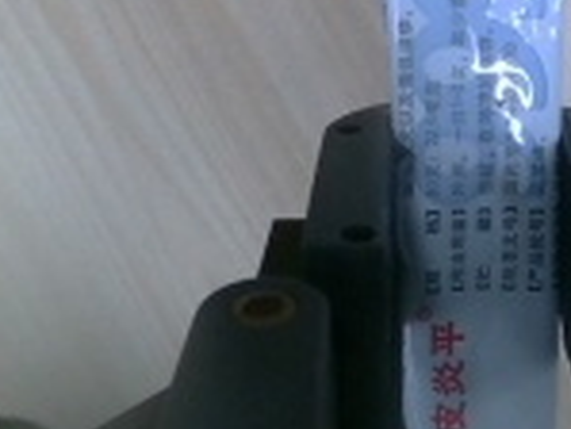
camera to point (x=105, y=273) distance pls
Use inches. about 8.9 inches
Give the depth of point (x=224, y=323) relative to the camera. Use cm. about 7.2 centimetres
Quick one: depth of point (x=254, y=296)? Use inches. about 3.0 inches
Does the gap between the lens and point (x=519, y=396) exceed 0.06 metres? yes
